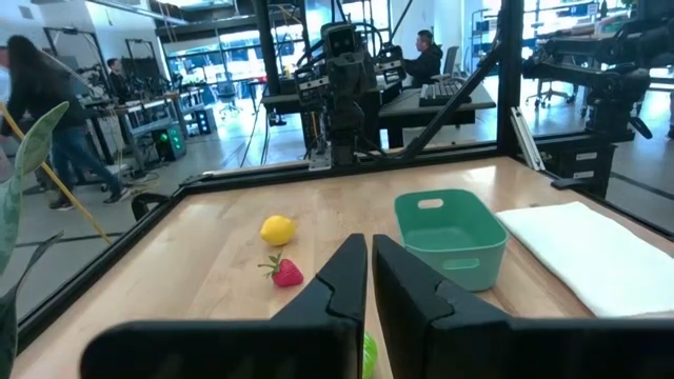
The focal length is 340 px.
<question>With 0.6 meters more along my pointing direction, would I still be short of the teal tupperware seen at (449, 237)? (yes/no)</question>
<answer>no</answer>
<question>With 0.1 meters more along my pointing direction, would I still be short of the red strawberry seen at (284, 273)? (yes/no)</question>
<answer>yes</answer>
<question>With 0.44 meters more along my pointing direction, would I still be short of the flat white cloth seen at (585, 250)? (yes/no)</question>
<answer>no</answer>
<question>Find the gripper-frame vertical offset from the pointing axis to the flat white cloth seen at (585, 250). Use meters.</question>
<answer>down 0.132 meters</answer>
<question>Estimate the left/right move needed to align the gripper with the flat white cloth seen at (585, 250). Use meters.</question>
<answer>right 0.261 meters</answer>
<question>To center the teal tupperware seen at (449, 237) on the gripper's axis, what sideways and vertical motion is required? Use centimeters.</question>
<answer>right 13.1 centimeters and down 15.0 centimeters</answer>
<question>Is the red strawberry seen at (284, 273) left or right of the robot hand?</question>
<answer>left</answer>
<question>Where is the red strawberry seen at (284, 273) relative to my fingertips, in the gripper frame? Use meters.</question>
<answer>left 0.074 meters, down 0.164 meters and forward 0.238 meters</answer>
